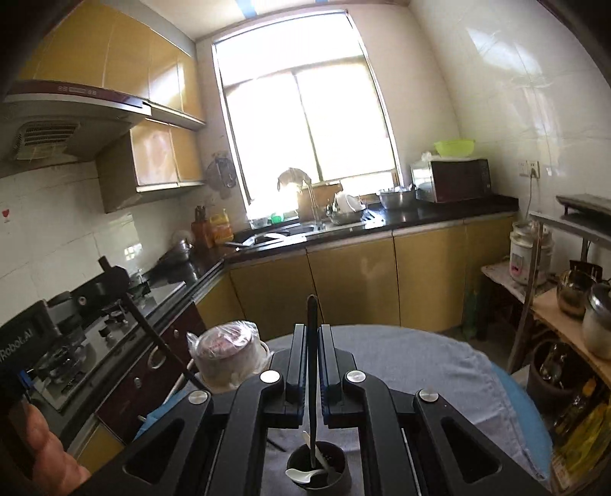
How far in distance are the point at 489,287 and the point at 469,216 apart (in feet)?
1.475

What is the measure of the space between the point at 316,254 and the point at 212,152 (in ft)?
3.749

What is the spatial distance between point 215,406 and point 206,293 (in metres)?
0.962

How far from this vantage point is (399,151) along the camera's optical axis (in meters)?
1.411

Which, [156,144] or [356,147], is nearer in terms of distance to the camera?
[156,144]

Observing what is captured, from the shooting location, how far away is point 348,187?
1594 millimetres

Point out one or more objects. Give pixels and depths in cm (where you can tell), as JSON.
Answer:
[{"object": "round table", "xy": [439, 366], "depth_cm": 43.7}, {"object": "stove", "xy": [76, 355]}]

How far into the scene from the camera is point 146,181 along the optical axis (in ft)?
2.974

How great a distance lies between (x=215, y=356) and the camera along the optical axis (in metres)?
0.425

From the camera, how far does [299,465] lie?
0.241 meters

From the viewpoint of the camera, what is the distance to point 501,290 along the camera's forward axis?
1.065 metres

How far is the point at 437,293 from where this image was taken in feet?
3.770

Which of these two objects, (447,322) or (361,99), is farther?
(361,99)

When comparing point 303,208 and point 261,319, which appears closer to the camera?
point 261,319

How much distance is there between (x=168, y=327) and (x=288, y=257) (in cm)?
64.7

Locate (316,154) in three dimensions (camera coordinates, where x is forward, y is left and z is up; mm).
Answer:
(1523, -47, 811)

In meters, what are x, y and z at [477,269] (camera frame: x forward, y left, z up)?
(1.068, -0.933, 0.000)

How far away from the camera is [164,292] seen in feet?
2.698
